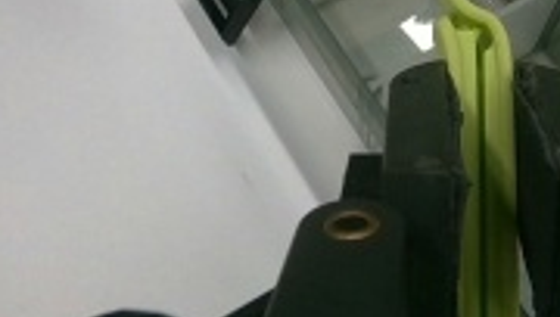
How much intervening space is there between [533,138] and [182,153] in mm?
133

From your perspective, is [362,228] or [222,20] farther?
[222,20]

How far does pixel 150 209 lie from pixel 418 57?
87 mm

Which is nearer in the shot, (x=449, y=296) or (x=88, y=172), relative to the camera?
(x=449, y=296)

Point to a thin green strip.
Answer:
(477, 175)

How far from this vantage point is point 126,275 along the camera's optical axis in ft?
0.623

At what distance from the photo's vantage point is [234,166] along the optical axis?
0.645 feet

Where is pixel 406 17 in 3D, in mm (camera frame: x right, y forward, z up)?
(39, 207, 44)

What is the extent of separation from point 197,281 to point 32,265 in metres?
0.042

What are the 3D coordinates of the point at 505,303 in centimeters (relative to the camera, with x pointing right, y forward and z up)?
(2.9, 8.5, -1.9)

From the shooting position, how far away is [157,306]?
186 mm

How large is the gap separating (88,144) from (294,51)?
63 millimetres

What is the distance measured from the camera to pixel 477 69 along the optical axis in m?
0.089

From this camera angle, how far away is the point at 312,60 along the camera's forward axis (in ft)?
0.631

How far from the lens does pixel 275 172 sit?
19.4 cm

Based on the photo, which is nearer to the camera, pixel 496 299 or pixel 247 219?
pixel 496 299

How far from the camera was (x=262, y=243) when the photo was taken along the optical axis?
188 mm

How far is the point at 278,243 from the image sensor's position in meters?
0.188
